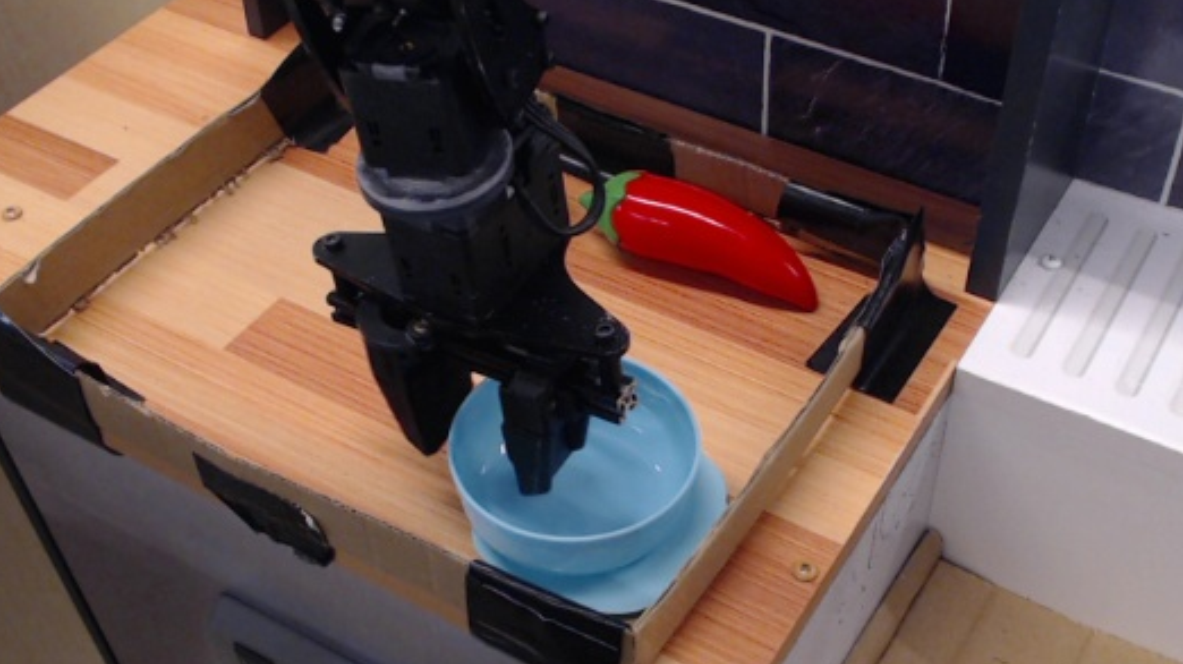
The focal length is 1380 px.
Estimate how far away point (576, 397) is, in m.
0.379
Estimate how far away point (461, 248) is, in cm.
34.8
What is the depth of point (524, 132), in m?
0.354
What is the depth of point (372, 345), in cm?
39.5
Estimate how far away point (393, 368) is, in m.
0.398
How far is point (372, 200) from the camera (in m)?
0.338
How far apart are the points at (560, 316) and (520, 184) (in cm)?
3.6
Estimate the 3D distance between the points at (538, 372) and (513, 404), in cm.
1.2
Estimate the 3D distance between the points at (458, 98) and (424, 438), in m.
0.133
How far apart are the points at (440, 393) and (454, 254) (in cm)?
8.0
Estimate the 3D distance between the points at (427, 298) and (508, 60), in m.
0.074
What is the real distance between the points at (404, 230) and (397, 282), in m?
0.032
